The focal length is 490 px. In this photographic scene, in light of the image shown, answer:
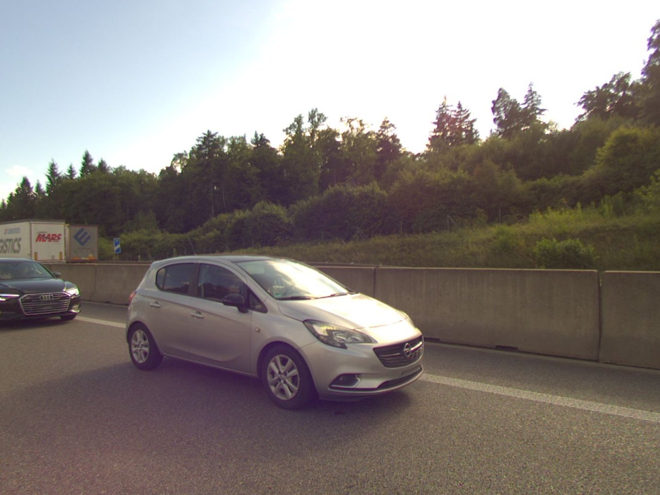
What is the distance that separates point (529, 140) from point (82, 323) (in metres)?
57.9

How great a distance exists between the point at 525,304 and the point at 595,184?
32.0 meters

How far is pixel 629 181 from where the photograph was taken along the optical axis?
33538 mm

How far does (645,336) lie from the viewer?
21.5 ft

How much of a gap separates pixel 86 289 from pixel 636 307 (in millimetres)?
14893

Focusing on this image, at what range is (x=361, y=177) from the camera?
79.6 metres

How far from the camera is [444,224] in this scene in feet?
131

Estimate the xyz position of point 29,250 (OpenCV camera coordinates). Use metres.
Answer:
(-21.81, 0.18, 33.82)

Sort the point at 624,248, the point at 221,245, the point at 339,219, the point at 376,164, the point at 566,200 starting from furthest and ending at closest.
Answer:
the point at 376,164 > the point at 221,245 > the point at 339,219 > the point at 566,200 > the point at 624,248

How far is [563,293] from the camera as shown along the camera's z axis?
7097mm

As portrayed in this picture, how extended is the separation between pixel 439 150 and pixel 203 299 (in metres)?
69.1

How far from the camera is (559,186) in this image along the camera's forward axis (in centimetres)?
3705

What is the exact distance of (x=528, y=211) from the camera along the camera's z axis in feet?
125

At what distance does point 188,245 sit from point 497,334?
186 feet

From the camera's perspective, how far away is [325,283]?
20.1 ft

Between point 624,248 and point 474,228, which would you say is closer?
point 624,248

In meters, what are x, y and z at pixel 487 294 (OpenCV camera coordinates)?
(2.39, 0.69, 7.72)

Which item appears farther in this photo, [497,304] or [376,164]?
[376,164]

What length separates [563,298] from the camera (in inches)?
280

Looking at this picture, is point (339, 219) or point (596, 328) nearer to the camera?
point (596, 328)

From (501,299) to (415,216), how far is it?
34443 mm

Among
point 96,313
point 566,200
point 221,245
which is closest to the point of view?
point 96,313

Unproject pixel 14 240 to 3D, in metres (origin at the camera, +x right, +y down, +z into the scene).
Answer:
(-24.12, -0.50, 35.59)
